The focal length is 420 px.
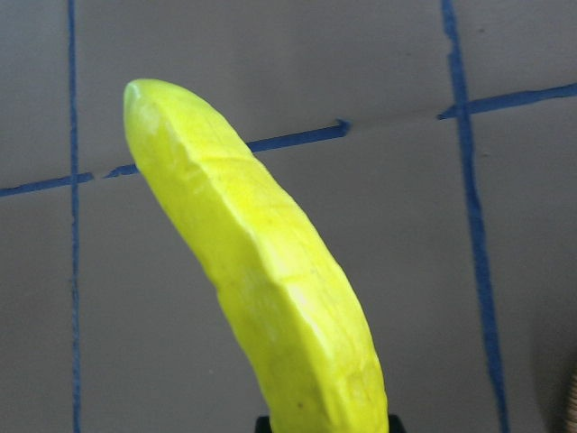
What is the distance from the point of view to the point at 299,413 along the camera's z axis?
0.386 feet

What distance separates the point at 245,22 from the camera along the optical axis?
1.297 ft

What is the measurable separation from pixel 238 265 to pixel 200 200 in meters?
0.02

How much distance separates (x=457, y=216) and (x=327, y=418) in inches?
9.35

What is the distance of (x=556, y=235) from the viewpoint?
0.29 m

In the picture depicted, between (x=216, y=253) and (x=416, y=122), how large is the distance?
9.87 inches

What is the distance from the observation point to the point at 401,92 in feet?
1.10

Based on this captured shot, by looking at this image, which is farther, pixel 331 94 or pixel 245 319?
pixel 331 94

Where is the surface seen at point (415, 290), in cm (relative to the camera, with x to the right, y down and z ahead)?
(9.6, 5.7, 32.0)

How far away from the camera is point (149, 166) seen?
0.14m

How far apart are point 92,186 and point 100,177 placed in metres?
0.01

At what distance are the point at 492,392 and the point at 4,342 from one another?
0.51 metres

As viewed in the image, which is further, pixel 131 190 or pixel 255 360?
pixel 131 190

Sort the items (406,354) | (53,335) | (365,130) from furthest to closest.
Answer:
(53,335)
(365,130)
(406,354)

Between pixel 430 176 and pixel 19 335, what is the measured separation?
47.1 cm

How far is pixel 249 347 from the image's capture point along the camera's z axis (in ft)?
0.41

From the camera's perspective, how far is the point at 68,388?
1.436 feet

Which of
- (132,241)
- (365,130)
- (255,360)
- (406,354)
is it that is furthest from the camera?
(132,241)

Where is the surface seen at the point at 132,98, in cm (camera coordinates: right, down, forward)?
(-5.3, -3.9, 13.9)

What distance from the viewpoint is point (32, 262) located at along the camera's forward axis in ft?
1.55

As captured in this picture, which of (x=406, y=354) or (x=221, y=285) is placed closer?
(x=221, y=285)

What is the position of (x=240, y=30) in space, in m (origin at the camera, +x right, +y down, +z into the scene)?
(-0.047, -0.176, 0.397)

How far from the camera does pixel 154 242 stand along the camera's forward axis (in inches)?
16.24
